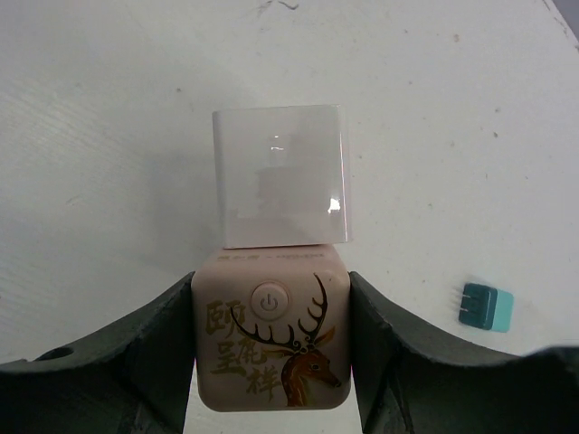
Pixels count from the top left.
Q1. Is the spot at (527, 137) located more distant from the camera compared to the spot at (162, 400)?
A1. yes

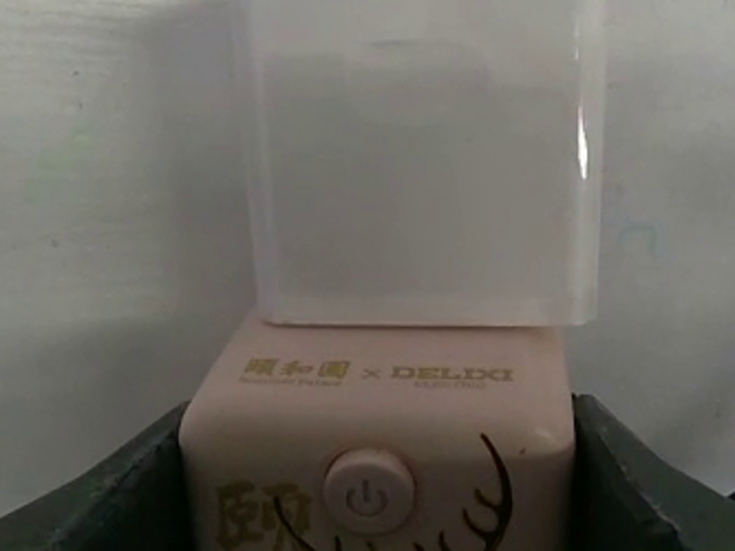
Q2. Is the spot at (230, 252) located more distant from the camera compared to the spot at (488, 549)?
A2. yes

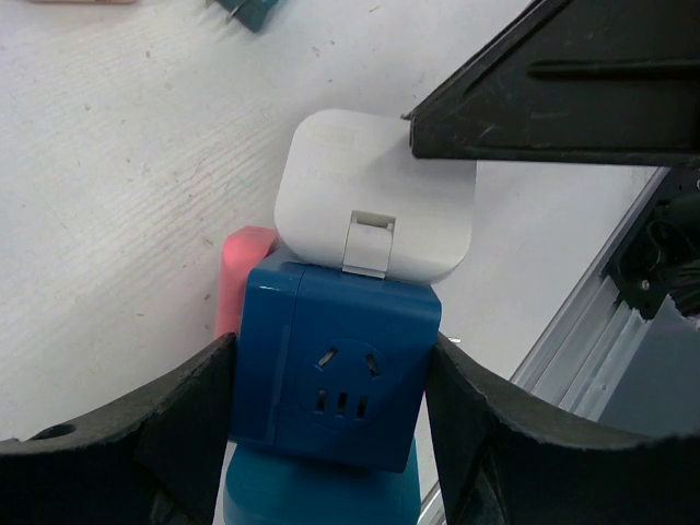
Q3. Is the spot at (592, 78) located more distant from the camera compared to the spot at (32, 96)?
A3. no

